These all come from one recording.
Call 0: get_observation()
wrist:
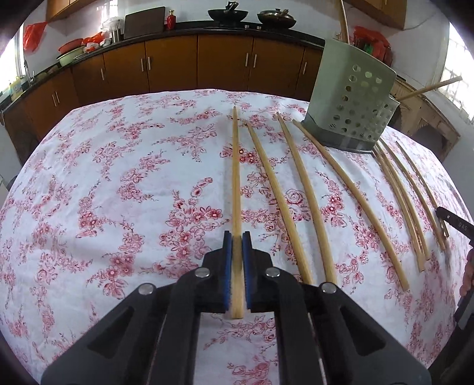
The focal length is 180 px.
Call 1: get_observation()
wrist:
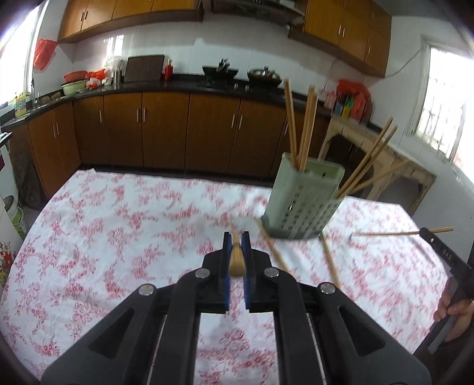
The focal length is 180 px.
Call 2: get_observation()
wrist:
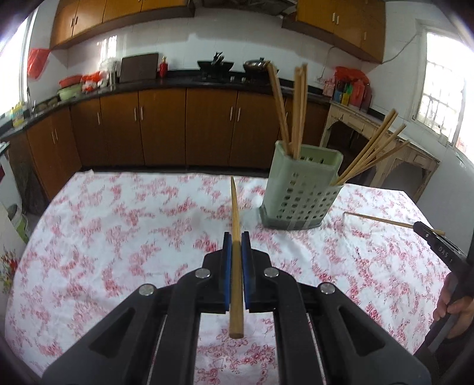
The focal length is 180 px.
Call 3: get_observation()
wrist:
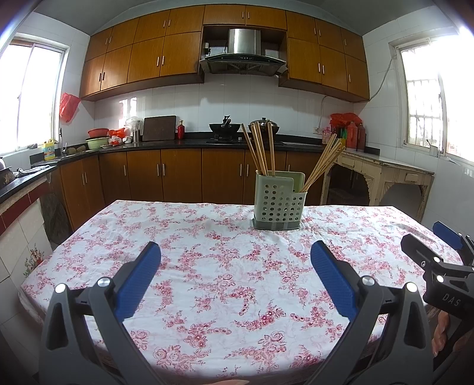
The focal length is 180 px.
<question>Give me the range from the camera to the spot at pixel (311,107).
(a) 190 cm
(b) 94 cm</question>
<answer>(a) 190 cm</answer>
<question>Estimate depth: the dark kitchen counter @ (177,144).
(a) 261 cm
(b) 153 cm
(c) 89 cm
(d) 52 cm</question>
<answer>(b) 153 cm</answer>
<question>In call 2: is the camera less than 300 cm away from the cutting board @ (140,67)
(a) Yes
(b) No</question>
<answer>(a) Yes</answer>
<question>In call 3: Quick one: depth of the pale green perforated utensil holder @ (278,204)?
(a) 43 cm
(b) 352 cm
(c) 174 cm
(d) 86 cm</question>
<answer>(a) 43 cm</answer>
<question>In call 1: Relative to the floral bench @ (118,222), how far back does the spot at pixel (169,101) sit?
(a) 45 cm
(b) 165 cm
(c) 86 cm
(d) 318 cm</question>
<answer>(c) 86 cm</answer>
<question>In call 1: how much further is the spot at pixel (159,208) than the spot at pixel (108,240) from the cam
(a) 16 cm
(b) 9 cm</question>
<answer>(b) 9 cm</answer>
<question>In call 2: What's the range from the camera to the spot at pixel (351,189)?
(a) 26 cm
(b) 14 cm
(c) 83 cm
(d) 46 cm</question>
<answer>(d) 46 cm</answer>
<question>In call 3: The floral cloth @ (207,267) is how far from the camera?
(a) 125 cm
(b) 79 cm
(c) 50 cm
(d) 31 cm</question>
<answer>(d) 31 cm</answer>
